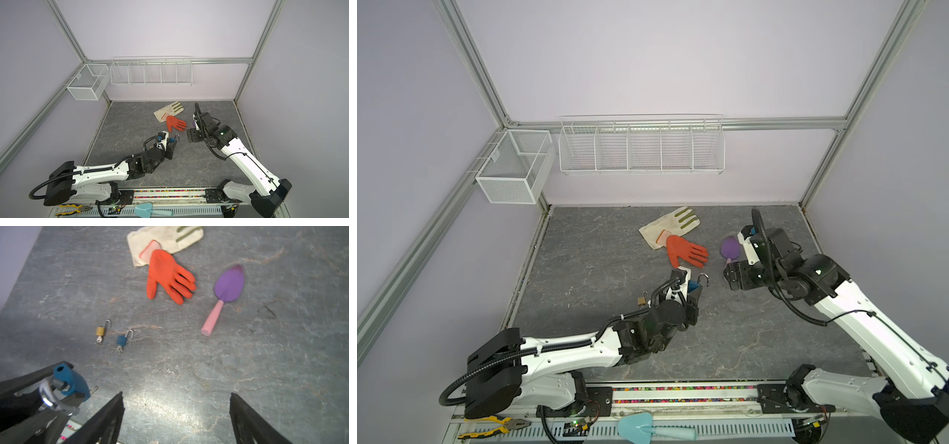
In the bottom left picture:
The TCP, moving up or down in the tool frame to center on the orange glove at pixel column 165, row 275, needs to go six centimetres up.
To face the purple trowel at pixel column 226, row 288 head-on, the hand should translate fifteen centimetres to the right and three centimetres up.
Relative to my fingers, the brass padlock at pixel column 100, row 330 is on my left.
